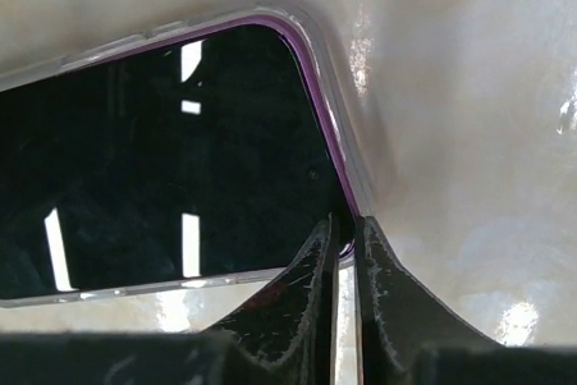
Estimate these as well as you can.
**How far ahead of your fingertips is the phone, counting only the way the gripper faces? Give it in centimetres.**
1.9 centimetres.

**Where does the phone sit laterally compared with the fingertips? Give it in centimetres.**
Left 6.2 centimetres.

